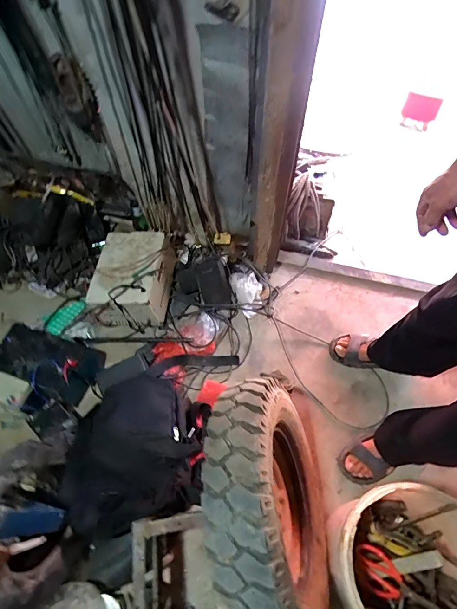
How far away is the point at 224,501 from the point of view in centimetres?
58.3

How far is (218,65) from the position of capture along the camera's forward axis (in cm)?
84.6

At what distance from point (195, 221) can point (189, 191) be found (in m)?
0.153

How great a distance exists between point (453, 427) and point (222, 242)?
82.1cm

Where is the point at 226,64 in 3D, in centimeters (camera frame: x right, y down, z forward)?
(-0.5, -54.8, 83.9)

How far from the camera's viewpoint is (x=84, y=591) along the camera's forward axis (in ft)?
2.622

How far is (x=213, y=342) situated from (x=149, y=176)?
573 mm

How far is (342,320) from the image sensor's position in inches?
51.75

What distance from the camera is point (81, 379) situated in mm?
1119

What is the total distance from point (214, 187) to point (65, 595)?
1.154 m

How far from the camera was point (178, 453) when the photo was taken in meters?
0.978

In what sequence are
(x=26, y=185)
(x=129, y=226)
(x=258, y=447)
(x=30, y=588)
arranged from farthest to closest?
1. (x=129, y=226)
2. (x=26, y=185)
3. (x=30, y=588)
4. (x=258, y=447)

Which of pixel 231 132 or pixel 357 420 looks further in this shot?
pixel 357 420

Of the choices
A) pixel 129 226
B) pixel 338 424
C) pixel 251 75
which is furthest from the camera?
pixel 129 226

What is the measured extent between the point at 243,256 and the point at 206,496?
3.196 ft

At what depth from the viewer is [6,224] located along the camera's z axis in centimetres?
141.8

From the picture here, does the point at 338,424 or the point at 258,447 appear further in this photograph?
the point at 338,424

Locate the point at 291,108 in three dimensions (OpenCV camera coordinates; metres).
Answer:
(0.140, -0.437, 0.819)

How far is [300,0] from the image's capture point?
663mm

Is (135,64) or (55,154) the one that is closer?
(135,64)

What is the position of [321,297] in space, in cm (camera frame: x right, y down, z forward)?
(34.2, -2.5, 135.6)

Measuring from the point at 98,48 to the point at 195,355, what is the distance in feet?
2.788

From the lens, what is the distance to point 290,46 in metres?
0.724
